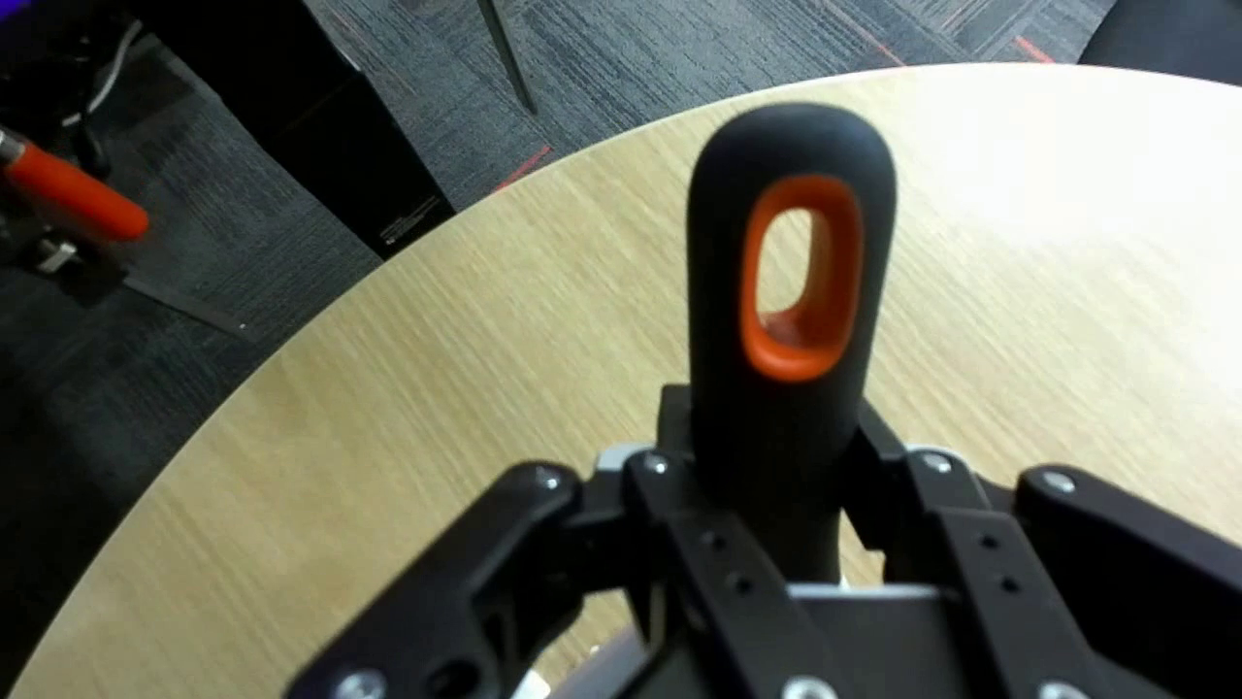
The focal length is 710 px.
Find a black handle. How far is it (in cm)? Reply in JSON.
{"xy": [796, 156], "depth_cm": 10.0}
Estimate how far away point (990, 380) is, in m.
0.311
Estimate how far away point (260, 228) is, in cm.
119.8
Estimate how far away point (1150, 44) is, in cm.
67.3
